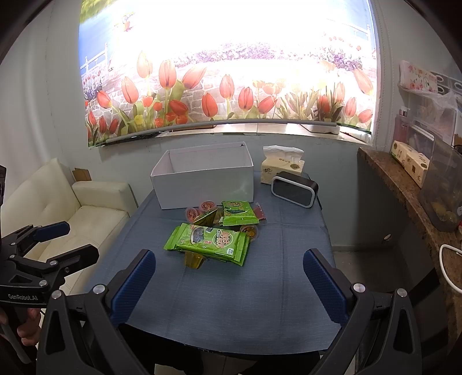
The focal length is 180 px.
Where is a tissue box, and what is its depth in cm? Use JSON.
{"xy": [271, 167], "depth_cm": 55.1}
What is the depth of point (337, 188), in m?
0.743
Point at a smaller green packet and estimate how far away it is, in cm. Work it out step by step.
Location: (238, 213)
Edge pixels: (223, 213), (254, 213)
Size in the image = 254 - 223 = 31 px
Real size: about 7.1 cm
Depth = focal length * real size / size in the image = 180 * 7.1 / 31 = 41.2 cm
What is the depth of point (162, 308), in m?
0.283
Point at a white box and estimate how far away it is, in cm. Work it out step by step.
Location: (190, 176)
Edge pixels: (151, 180), (253, 171)
Size in the image = sqrt((253 - 151)^2 + (180 - 171)^2) = 102 px
Real size: about 28.3 cm
Depth = focal length * real size / size in the image = 180 * 28.3 / 102 = 49.9 cm
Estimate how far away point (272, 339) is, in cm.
22.5
